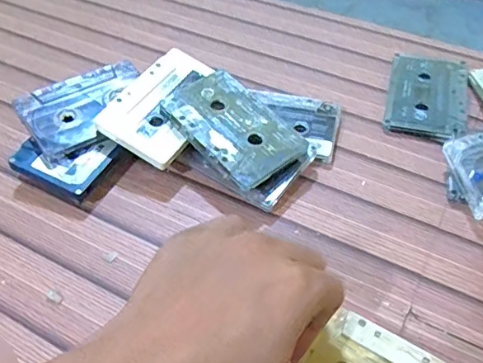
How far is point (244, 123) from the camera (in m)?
0.37
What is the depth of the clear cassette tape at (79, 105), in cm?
38.9
